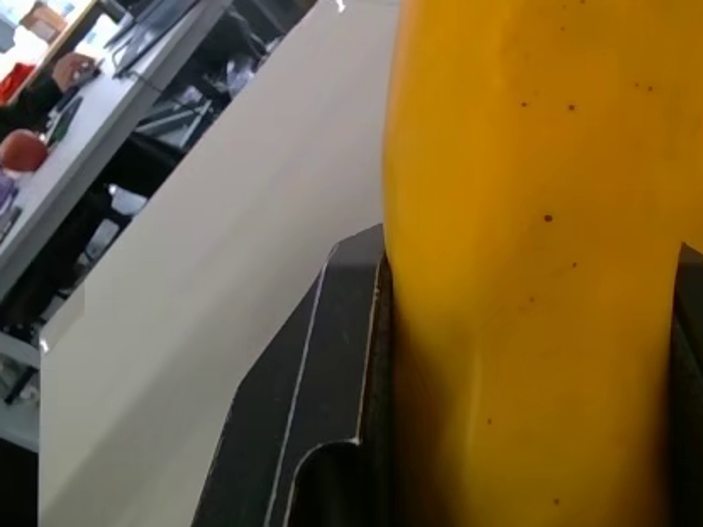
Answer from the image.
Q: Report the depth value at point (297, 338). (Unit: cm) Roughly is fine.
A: Point (297, 338) sits about 7cm away.
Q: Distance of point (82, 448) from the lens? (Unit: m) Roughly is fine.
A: It's 0.45m away.
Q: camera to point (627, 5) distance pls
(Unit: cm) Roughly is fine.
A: I'd say 6cm.
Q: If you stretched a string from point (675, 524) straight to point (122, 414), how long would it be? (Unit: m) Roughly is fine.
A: About 0.42m, straight-line.
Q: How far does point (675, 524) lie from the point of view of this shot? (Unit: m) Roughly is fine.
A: Maybe 0.06m.
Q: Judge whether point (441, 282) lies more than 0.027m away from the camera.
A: Yes
